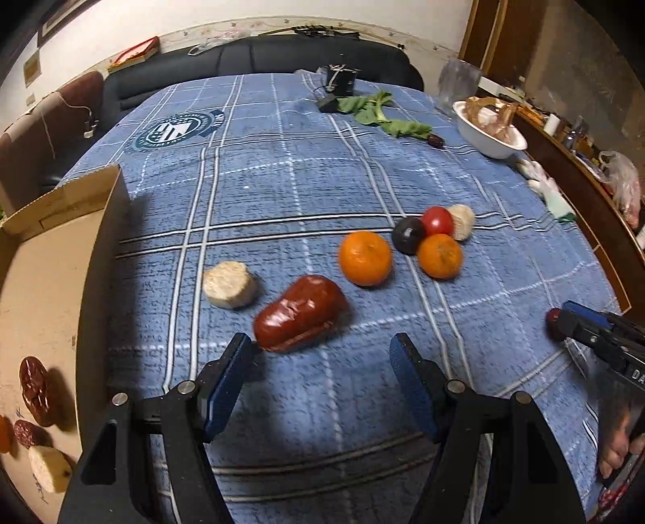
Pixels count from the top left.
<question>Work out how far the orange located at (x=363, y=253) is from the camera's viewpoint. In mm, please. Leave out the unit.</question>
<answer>137</answer>
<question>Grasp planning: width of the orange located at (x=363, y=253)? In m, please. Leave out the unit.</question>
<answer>0.031</answer>
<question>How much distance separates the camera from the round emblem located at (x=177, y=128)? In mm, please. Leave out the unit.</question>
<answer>267</answer>
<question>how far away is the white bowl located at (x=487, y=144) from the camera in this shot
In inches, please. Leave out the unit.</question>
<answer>11.6</answer>
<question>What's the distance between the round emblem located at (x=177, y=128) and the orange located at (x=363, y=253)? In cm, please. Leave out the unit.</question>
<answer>32.7</answer>
